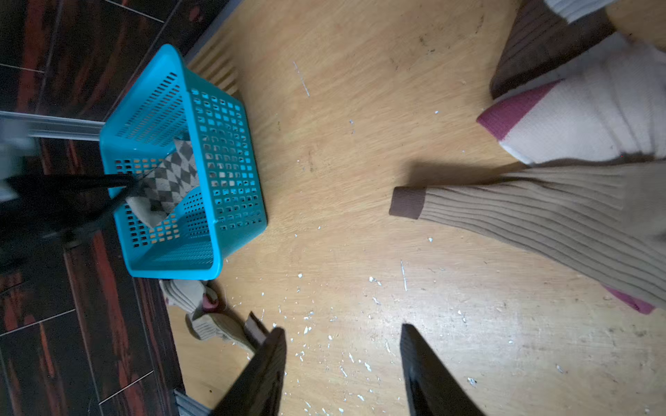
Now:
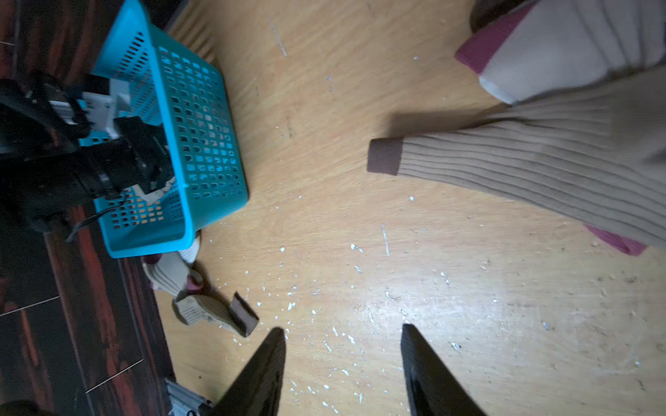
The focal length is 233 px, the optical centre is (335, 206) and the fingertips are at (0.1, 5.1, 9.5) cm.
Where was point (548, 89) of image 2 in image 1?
[564, 158]
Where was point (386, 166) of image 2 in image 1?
[409, 212]
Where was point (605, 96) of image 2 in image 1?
[619, 175]
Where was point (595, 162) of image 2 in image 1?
[608, 230]
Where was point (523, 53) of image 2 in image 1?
[541, 125]
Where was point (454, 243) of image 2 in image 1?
[471, 284]
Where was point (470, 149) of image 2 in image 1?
[489, 203]
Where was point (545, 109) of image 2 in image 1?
[561, 175]
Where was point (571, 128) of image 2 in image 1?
[585, 195]
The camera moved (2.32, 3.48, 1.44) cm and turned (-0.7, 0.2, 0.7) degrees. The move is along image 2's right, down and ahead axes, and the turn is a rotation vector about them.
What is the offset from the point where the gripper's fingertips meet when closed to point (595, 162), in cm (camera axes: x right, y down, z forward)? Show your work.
Match in image 1: (608, 230)
Lens distortion: small, but non-square pixels can throw off triangulation
Estimated depth ≈ 14.6 cm
Right of the camera ≈ 16.3 cm
Down from the camera ≈ -2.6 cm
From the fingertips = (right, down, depth) - fingertips = (16.3, -2.6, 14.6) - (0.1, 5.1, 9.5) = (16.2, -7.7, 5.1) cm
Would the fingertips close on that exact spot? no
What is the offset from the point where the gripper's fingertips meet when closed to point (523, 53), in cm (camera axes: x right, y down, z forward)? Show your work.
Match in image 1: (541, 125)
Lens distortion: small
Without the rotation = (541, 125) rotated by (0.7, -0.2, -0.7) degrees = (539, 120)
Disparity in y = 120 - 53 = 67 px
Pixels from centre = 120 - 206 = -86 px
Depth = (focal length · move down - pixels from centre · move ahead) / disparity = (233 · 3.48 - (-86) · 1.44) / 67 = (810.84 - (-123.84)) / 67 = 934.68 / 67 = 14.0 cm
Right of the camera ≈ 11.3 cm
Down from the camera ≈ -8.6 cm
From the fingertips = (right, down, depth) - fingertips = (11.3, -8.6, 14.0) - (0.1, 5.1, 9.5) = (11.2, -13.7, 4.5) cm
Would the fingertips close on that exact spot? no
